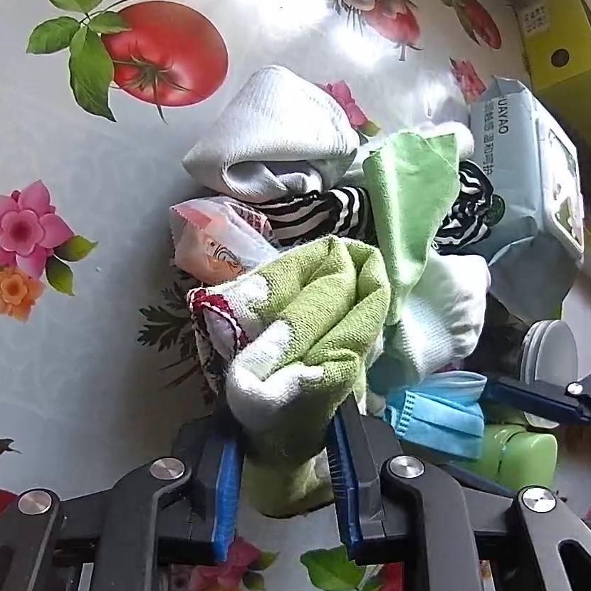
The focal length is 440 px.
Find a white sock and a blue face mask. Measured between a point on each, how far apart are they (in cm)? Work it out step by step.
White sock: at (281, 137), depth ≈ 16.4 cm
Blue face mask: at (439, 416), depth ≈ 21.4 cm
Gap in the image plane ≈ 15.4 cm
Depth gap = 21.4 - 16.4 = 5.0 cm
Distance = √(gap in the image plane² + depth gap²) = √(15.4² + 5.0²) = 16.2 cm
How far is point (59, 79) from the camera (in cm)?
17.2
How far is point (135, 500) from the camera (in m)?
0.068
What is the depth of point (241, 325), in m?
0.103
